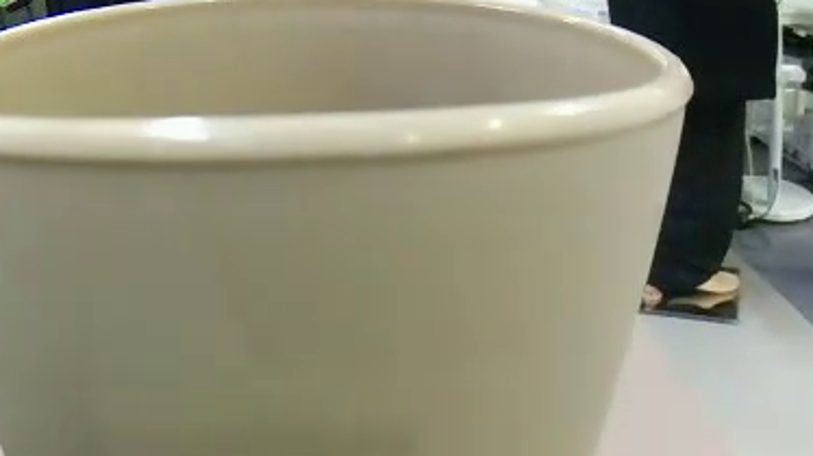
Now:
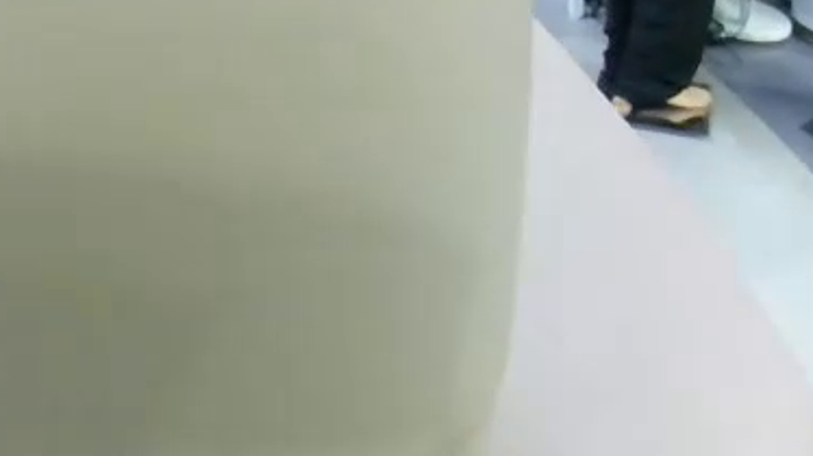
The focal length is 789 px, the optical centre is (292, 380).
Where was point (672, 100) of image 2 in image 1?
[702, 287]
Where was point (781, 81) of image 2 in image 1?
[807, 260]
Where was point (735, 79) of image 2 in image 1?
[763, 261]
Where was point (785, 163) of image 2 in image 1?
[811, 343]
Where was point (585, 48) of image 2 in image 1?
hidden
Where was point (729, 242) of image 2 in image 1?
[757, 425]
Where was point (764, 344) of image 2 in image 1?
out of view
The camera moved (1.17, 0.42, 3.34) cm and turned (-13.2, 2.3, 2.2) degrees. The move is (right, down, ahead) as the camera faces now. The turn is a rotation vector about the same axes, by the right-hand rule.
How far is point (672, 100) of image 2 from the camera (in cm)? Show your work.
In image 1: (702, 287)
Lens distortion: too large to triangulate
Estimated depth ≈ 178.2 cm
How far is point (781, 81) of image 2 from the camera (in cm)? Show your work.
In image 1: (807, 260)
Lens distortion: too large to triangulate
Estimated depth ≈ 191.1 cm
